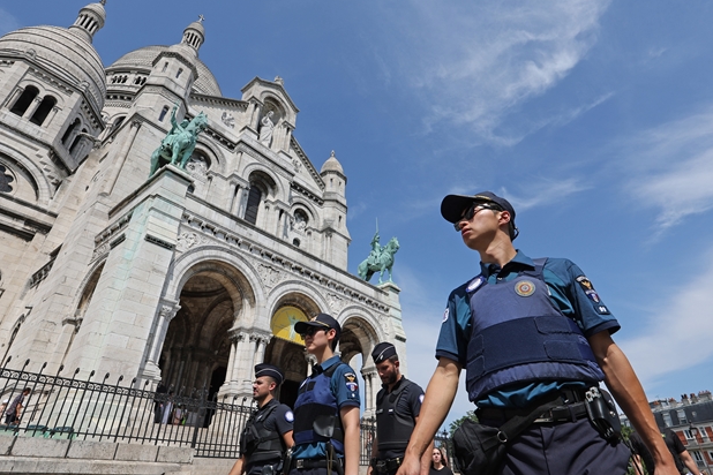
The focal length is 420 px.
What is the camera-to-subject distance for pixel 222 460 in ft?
26.2

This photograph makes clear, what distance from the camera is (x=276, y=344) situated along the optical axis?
17336 mm

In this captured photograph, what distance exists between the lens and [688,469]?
6516 mm

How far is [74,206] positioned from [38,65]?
11.5 m

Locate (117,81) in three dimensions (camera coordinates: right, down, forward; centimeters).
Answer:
(-1931, -1255, 3260)

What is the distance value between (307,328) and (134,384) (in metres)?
7.73

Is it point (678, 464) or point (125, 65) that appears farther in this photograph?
point (125, 65)

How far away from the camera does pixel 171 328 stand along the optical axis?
16226 millimetres

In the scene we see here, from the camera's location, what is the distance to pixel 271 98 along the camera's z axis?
25620 millimetres

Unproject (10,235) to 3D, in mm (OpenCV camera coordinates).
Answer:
(-14286, -71, 16276)

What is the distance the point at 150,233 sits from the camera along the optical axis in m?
11.1

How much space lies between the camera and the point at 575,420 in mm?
1750

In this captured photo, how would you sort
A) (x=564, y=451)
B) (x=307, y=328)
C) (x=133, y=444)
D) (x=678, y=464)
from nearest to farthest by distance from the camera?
(x=564, y=451) < (x=307, y=328) < (x=678, y=464) < (x=133, y=444)

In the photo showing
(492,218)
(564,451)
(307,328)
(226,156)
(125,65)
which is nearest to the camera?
(564,451)

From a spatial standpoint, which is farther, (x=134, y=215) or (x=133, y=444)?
(x=134, y=215)

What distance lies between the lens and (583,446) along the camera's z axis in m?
1.72

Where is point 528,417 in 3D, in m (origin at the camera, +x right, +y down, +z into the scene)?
(0.70, 0.74, 1.76)

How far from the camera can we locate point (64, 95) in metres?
23.1

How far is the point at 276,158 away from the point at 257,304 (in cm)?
1170

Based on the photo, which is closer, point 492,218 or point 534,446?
point 534,446

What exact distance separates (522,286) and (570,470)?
2.68 ft

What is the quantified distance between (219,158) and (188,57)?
20.8ft

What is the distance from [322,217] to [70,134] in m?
15.3
